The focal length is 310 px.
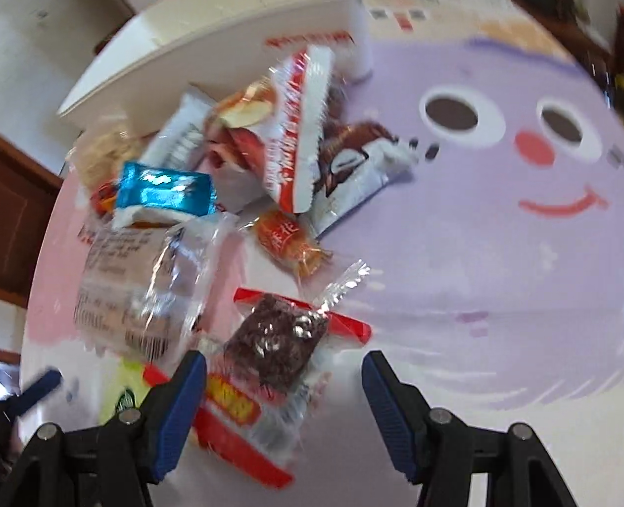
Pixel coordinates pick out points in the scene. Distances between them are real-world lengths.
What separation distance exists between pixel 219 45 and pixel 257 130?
106mm

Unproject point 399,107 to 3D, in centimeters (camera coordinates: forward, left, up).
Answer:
(19.3, -6.4, 10.4)

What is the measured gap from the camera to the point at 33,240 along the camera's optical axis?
1.419 m

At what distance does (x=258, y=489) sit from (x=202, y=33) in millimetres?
282

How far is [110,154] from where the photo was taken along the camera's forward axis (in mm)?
224

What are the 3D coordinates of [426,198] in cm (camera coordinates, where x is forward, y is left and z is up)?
(16.2, -6.5, 3.2)

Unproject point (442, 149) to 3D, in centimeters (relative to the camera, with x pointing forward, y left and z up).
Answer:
(17.2, -8.3, 6.7)

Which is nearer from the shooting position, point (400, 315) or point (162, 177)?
point (400, 315)

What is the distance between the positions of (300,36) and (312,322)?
180mm

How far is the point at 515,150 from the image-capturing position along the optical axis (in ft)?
0.522

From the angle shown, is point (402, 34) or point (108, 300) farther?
point (402, 34)

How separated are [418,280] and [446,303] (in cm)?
1.9

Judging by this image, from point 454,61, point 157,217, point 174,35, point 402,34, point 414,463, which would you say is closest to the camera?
point 414,463

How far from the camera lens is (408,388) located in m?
0.087

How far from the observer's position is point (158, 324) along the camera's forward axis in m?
0.143

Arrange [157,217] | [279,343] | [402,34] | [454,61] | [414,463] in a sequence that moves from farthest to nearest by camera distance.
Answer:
1. [402,34]
2. [454,61]
3. [157,217]
4. [279,343]
5. [414,463]

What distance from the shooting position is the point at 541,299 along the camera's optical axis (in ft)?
0.409

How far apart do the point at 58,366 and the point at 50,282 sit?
97 mm

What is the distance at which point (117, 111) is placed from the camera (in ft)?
0.707

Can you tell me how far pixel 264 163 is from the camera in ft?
0.428

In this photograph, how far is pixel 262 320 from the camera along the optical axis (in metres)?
0.131

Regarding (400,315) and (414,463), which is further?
(400,315)

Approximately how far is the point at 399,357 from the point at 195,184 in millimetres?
160
